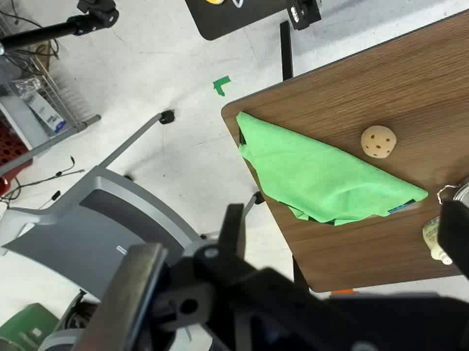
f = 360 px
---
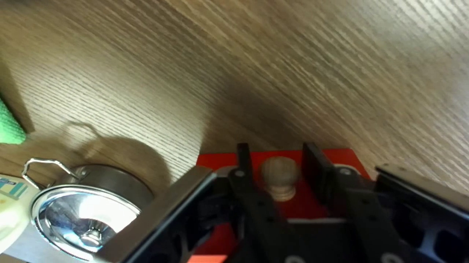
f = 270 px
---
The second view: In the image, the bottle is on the left.
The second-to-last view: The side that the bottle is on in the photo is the right.
